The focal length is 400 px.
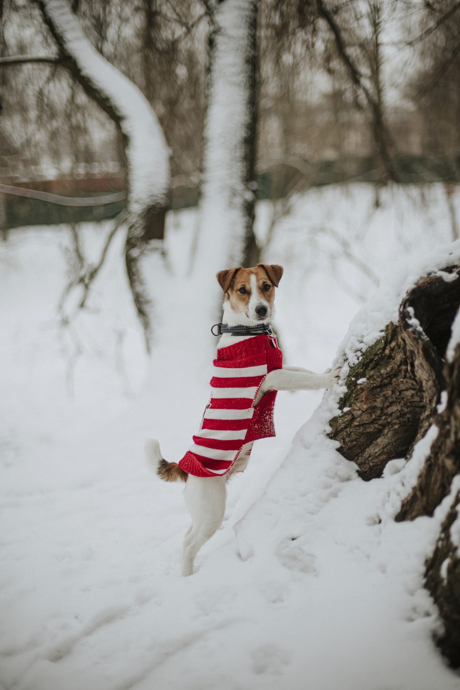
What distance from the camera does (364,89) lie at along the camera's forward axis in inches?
196

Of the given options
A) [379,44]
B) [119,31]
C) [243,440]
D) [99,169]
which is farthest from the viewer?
[99,169]

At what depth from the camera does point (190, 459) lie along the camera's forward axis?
2420mm

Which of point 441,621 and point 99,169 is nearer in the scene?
point 441,621

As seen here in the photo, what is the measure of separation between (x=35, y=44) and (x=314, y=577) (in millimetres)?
6661

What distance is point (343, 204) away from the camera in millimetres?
9469

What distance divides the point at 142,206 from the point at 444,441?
4302 mm

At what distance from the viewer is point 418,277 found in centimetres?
187

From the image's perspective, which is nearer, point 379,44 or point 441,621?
point 441,621

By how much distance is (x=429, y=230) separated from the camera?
7.88 meters

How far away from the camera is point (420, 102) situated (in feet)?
20.4

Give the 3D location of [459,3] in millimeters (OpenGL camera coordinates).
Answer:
(2047, 3041, -3566)

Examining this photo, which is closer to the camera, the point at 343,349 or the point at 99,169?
the point at 343,349

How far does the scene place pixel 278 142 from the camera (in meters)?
8.55

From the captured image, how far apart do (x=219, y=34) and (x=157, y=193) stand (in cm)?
183

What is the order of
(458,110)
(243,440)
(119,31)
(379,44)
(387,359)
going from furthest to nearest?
(458,110) > (119,31) > (379,44) > (243,440) > (387,359)

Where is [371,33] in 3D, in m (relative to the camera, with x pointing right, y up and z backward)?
(1.61, 3.54, -4.54)

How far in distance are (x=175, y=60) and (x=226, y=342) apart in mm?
4837

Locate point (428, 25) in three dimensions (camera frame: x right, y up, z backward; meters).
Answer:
(2.19, 3.52, -4.41)

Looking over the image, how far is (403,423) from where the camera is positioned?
6.79 feet

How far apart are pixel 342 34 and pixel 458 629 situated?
6.00 meters

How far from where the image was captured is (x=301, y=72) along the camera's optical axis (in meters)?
5.79

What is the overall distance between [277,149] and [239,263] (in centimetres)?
517
